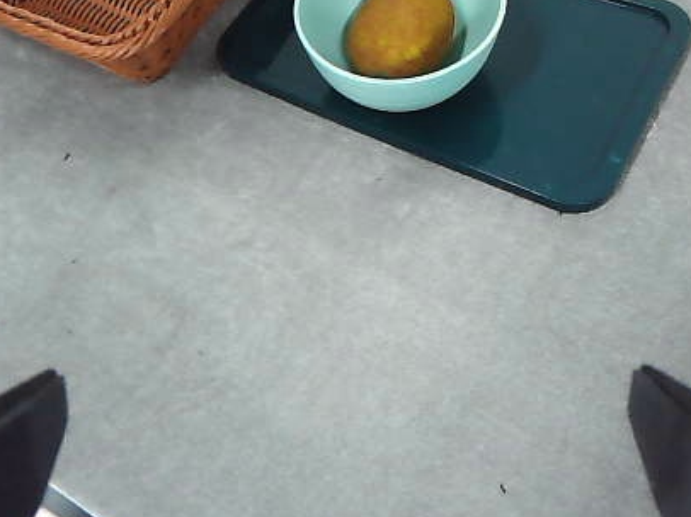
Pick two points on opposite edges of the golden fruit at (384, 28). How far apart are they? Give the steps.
Physical span ≈ 6.2 cm
Edge pixels: (348, 28), (453, 28)
Span in pixels = 453 − 348 = 105 px
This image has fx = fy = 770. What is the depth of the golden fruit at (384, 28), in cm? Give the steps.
Depth = focal length × physical span / span in pixels = 770 × 6.2 / 105 = 45.5 cm
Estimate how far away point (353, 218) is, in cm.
43.4
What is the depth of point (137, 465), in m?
0.38
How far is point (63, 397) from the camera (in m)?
0.12
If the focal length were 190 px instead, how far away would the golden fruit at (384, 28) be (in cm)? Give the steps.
Depth = focal length × physical span / span in pixels = 190 × 6.2 / 105 = 11.2 cm
